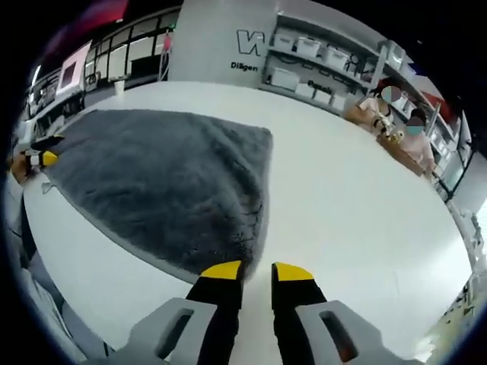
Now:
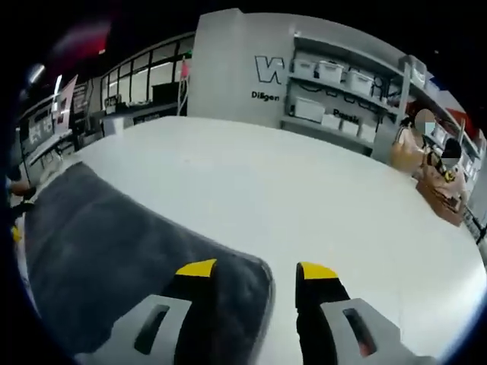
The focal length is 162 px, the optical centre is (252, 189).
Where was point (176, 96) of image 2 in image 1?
[157, 68]
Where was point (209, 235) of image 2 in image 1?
[230, 122]
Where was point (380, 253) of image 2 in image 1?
[336, 147]
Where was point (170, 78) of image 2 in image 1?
[149, 52]
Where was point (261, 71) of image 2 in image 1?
[241, 44]
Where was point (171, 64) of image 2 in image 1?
[151, 38]
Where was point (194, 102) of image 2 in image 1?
[175, 72]
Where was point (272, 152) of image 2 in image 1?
[256, 99]
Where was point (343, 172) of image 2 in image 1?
[310, 115]
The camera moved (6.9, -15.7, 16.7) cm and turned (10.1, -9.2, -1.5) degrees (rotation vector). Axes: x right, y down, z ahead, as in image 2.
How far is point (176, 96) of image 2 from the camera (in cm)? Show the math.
Match in image 1: (157, 68)
Lens distortion: too large to triangulate
Depth ≈ 264.4 cm
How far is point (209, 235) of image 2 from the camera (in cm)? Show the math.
Match in image 1: (230, 122)
Lens distortion: too large to triangulate
Depth ≈ 21.1 cm
